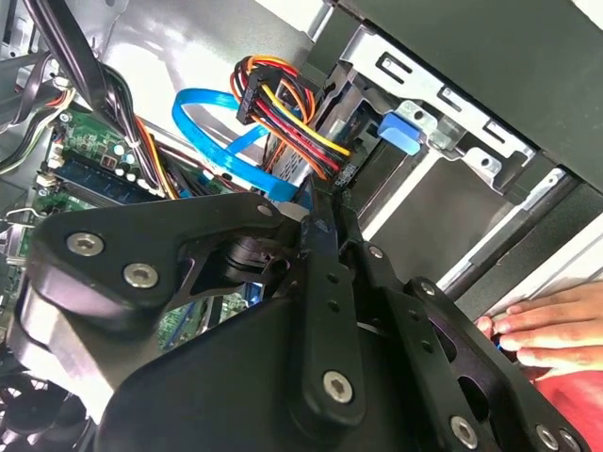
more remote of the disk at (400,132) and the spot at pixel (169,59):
the spot at pixel (169,59)
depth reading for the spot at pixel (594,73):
12.0 centimeters
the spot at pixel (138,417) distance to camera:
5.4 centimeters
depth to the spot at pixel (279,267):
11.8 centimeters
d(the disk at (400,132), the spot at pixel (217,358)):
10.7 centimeters
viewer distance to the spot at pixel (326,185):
15.6 centimeters
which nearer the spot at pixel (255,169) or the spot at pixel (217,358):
the spot at pixel (217,358)
